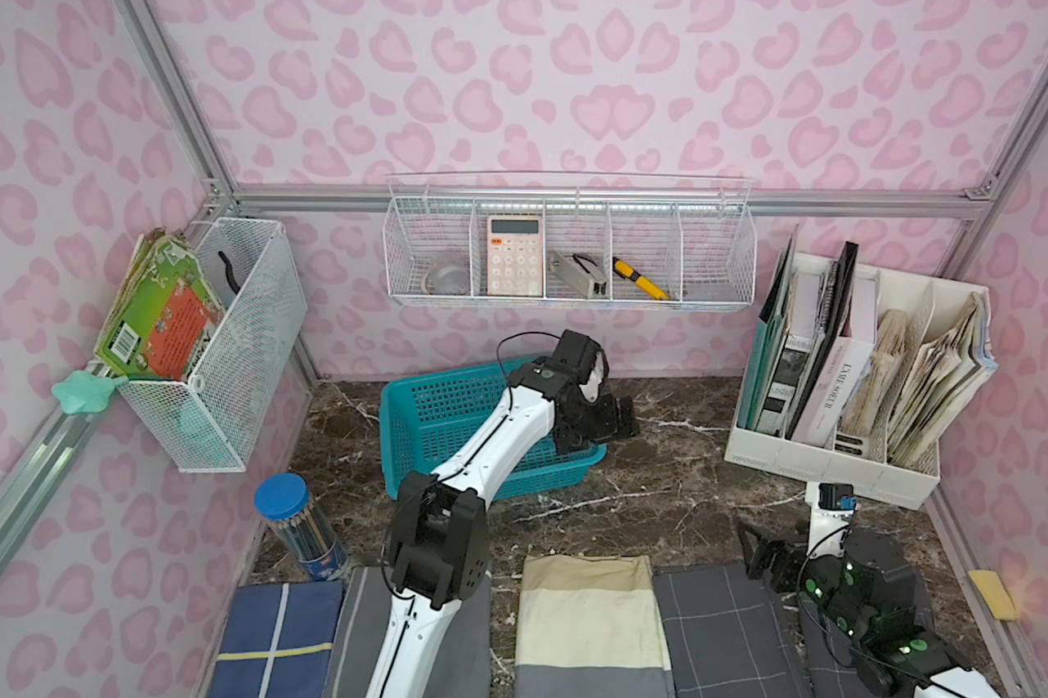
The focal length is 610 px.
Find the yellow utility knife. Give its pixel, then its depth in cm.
(651, 290), 98.9 cm
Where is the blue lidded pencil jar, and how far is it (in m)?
(284, 501), 0.807 m
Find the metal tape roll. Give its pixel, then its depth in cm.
(453, 283), 98.7 cm
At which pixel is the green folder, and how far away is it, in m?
(768, 337), 0.894 m
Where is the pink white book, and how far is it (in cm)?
(824, 410), 101.0 cm
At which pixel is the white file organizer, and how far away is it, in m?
(857, 375), 0.949 m
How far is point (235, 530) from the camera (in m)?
1.016
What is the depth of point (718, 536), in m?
1.003
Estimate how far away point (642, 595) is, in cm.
91.4
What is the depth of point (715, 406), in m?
1.184
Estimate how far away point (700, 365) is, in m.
1.262
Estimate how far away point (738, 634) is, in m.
0.881
